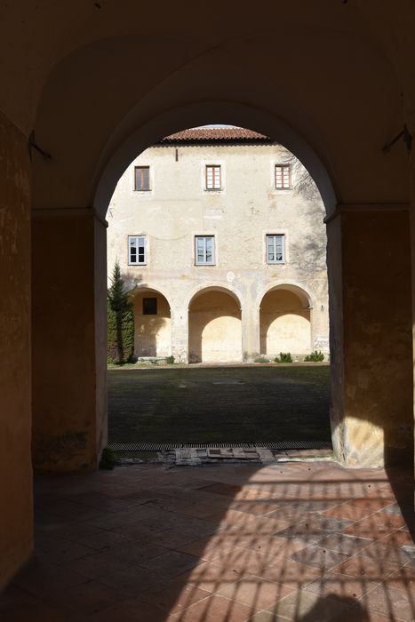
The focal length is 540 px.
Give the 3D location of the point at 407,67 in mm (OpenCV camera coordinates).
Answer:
(1449, -1767, 3895)

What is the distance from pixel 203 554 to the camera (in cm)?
394

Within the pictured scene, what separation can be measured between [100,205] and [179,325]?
61.0 ft

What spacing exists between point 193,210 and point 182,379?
33.8ft

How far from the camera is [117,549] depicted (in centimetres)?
405

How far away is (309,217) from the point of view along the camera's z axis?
25.6 m

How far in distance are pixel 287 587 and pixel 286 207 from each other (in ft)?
76.7

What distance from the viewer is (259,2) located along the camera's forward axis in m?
4.99

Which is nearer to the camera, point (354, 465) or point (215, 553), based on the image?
point (215, 553)

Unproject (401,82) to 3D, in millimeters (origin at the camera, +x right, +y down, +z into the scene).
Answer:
(1454, -1718, 4035)

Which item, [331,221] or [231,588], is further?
[331,221]

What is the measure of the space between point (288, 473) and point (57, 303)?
11.1 ft

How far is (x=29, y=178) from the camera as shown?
4.13 metres

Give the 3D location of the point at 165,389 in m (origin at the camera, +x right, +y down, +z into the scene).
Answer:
(-1.16, 2.19, 14.97)

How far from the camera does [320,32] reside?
5379mm

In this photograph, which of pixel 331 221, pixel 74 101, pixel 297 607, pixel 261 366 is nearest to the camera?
pixel 297 607

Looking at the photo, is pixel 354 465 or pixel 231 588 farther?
pixel 354 465

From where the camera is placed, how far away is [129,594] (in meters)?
3.34

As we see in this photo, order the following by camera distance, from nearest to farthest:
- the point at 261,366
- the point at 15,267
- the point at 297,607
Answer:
the point at 297,607
the point at 15,267
the point at 261,366

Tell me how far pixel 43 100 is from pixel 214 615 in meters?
5.31

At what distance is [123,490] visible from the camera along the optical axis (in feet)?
18.3

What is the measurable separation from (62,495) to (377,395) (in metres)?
3.74

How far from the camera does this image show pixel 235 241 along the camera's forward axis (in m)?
25.4
